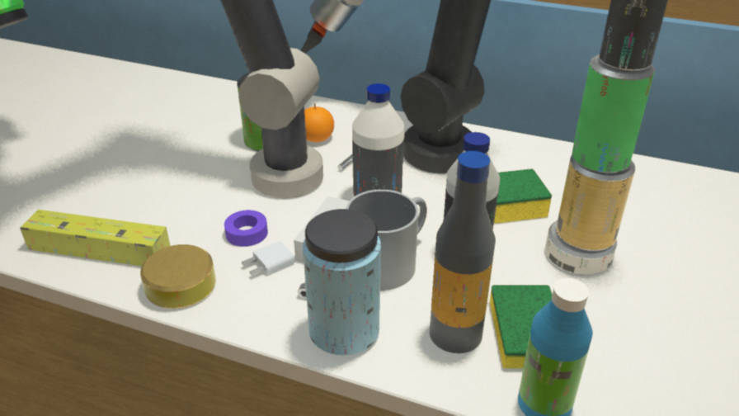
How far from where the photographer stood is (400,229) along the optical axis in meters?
0.782

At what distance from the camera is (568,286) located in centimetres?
60.7

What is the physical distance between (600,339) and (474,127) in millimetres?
487

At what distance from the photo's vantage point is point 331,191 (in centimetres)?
100.1

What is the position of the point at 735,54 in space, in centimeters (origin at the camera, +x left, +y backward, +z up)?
(-59.0, -110.3, 24.8)

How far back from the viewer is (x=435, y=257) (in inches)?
27.59

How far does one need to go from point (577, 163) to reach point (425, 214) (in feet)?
0.656

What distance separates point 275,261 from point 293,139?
193 millimetres

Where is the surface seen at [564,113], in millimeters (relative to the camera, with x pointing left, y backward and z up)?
(-361, -1267, 175)

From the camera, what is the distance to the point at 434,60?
959 millimetres

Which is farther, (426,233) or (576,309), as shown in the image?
(426,233)

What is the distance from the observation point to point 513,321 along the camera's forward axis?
2.464ft

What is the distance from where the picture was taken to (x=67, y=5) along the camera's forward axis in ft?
5.134

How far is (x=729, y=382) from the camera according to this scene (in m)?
0.716

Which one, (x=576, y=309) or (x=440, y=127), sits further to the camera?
(x=440, y=127)

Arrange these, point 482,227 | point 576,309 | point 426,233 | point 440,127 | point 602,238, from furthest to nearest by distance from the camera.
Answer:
1. point 440,127
2. point 426,233
3. point 602,238
4. point 482,227
5. point 576,309

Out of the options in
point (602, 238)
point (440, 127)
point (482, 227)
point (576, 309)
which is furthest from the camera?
point (440, 127)

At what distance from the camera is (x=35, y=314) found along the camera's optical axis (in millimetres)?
2069

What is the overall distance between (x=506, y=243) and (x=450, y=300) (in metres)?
0.225

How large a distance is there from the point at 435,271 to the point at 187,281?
0.291 metres

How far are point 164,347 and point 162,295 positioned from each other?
4.145 ft

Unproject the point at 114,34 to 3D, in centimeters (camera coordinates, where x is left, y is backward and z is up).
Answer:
(58.2, -156.1, 39.6)
